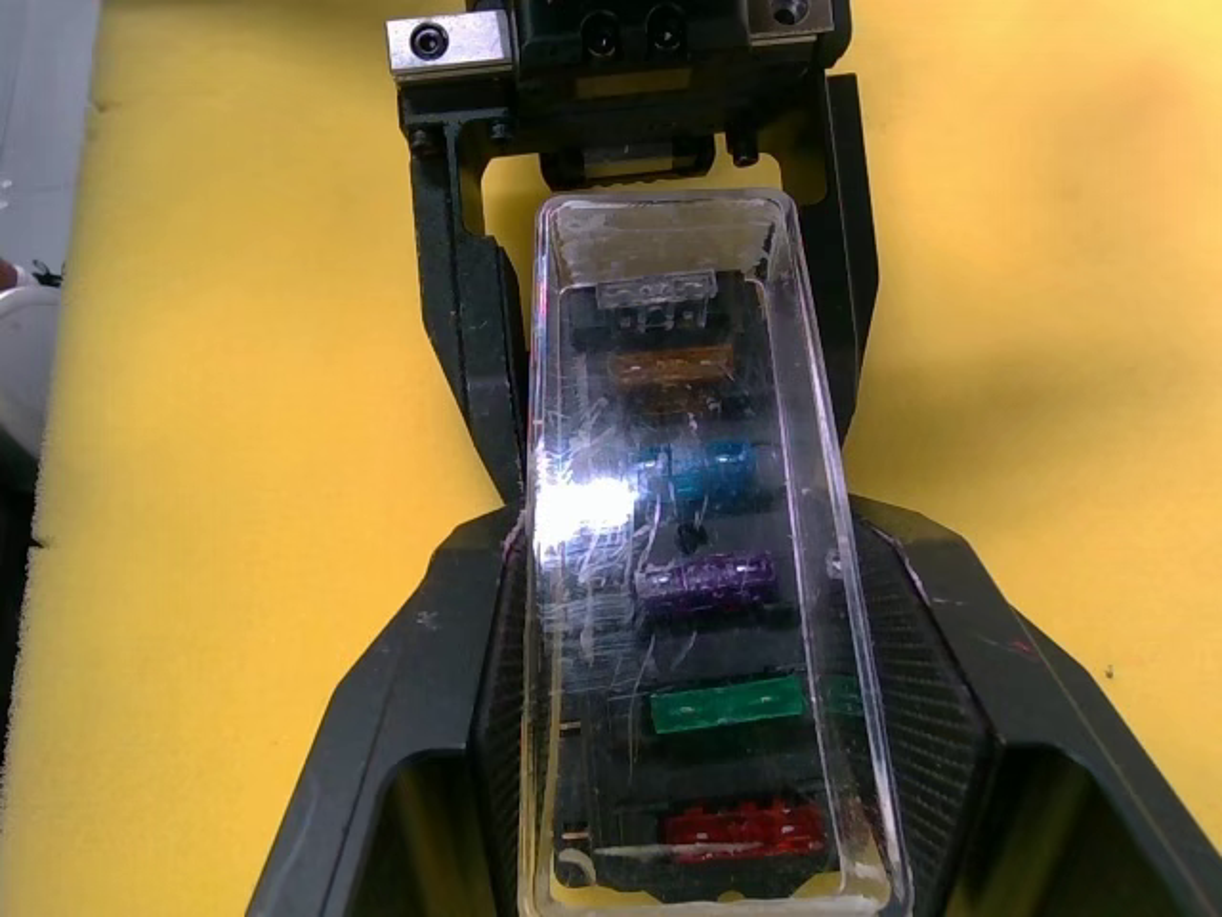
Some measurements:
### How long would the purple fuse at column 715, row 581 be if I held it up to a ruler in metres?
0.017 m

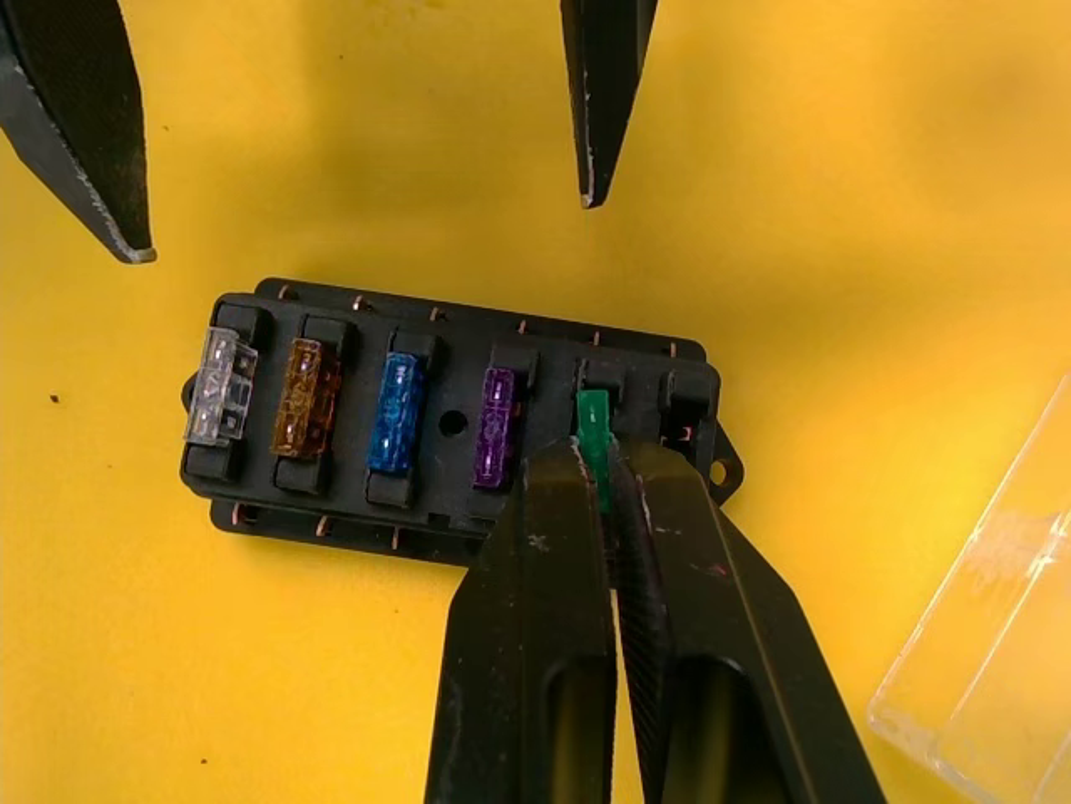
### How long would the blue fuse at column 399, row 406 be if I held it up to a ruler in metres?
0.021 m

